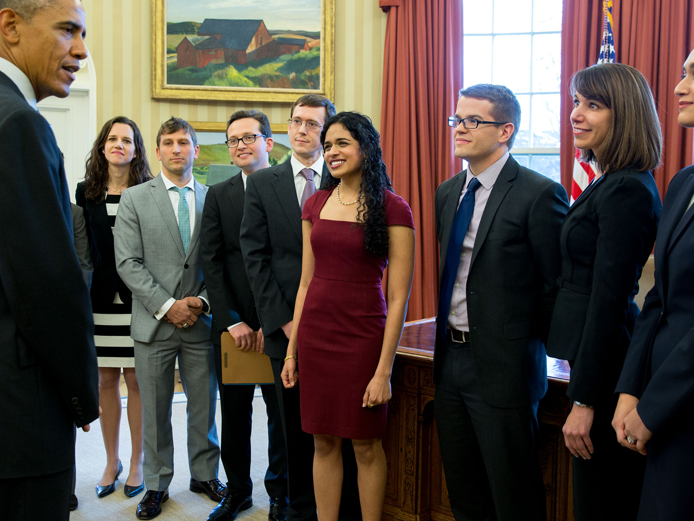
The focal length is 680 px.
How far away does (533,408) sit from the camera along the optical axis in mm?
2186

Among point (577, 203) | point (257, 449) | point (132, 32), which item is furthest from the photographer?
point (132, 32)

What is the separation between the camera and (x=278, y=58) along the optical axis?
5790 mm

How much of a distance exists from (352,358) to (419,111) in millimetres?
3856

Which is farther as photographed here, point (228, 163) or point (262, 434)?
point (228, 163)

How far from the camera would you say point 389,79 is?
19.2ft

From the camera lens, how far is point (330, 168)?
7.94ft

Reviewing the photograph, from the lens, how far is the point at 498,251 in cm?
216

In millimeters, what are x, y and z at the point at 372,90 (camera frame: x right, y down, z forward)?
(224, -1510, 5994)

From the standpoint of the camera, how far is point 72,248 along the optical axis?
1.39 m

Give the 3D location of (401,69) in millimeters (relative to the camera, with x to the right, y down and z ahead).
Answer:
(470, -1645, 5793)

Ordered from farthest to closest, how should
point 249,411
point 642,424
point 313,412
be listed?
point 249,411
point 313,412
point 642,424

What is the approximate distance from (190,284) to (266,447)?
147cm

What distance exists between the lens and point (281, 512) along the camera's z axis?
3.06m

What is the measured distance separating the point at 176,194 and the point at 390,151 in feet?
9.69

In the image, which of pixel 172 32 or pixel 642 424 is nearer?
pixel 642 424

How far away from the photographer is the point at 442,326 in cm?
233

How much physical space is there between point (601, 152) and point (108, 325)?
2.46 m

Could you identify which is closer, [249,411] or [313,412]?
[313,412]

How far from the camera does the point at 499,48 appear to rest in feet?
19.6

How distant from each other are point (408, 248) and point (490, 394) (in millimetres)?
563

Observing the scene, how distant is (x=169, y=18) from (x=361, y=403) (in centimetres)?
435

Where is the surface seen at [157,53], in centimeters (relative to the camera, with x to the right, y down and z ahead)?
(-158, -172, 552)
